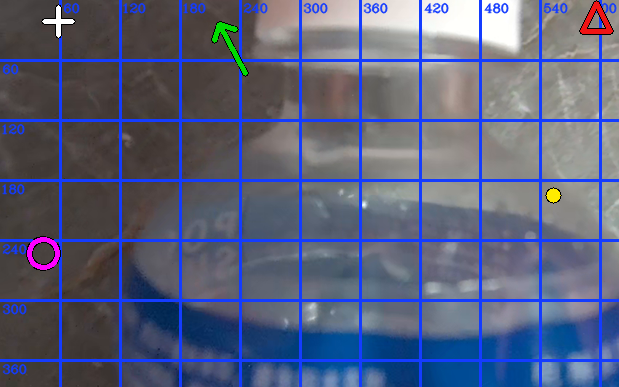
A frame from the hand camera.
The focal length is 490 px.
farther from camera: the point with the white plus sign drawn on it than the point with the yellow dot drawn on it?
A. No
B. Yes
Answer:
A.
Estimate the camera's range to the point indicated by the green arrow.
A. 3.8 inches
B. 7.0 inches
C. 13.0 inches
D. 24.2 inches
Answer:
A.
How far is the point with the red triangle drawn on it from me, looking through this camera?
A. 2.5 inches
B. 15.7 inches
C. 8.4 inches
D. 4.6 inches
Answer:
D.
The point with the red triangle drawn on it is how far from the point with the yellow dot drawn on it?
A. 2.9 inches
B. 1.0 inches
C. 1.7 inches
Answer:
C.
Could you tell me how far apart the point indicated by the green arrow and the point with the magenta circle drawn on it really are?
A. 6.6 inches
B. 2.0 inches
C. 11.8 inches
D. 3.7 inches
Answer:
B.
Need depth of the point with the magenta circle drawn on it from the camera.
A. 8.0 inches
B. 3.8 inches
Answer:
B.
